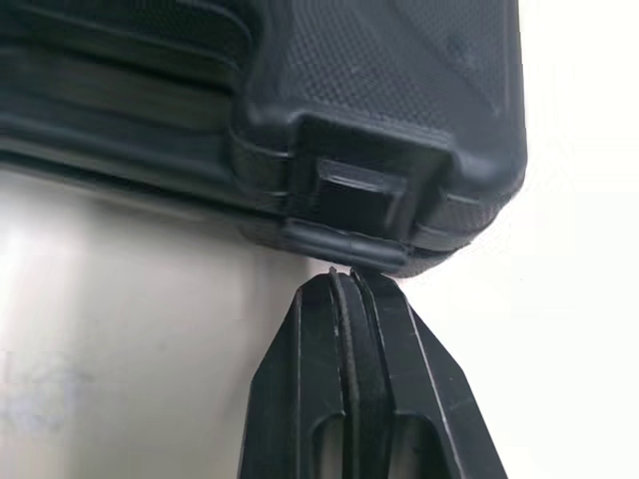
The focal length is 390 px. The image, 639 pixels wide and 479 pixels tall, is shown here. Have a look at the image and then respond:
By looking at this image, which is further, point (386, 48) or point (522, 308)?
point (522, 308)

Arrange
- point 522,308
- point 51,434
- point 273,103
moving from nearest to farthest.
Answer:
point 273,103 < point 51,434 < point 522,308

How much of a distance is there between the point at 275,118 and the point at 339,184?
0.016 m

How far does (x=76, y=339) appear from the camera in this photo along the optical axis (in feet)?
0.334

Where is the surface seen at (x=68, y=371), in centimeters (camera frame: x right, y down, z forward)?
(-6.4, 3.4, 10.0)

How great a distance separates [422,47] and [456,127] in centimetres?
1.6

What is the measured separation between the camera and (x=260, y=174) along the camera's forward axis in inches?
2.74

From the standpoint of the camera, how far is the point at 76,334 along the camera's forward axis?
10.2cm

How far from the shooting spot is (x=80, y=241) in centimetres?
10.8

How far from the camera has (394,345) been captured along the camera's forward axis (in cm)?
6.4

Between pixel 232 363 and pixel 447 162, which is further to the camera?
pixel 232 363

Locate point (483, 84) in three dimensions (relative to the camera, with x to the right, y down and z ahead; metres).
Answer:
(0.030, -0.028, 0.070)

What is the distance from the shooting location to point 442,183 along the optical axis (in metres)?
0.067

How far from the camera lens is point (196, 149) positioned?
0.077m

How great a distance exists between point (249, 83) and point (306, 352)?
4.4cm

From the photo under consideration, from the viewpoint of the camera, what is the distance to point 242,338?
105mm

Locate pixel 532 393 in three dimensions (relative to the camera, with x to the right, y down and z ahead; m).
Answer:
(0.062, 0.045, 0.112)

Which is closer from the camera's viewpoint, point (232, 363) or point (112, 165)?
point (112, 165)

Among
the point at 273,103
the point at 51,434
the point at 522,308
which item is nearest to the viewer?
the point at 273,103

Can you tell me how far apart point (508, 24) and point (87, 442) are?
5.27 inches

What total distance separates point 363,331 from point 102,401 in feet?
0.244

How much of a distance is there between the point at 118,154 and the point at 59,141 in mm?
13

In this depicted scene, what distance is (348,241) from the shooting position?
8.2 centimetres
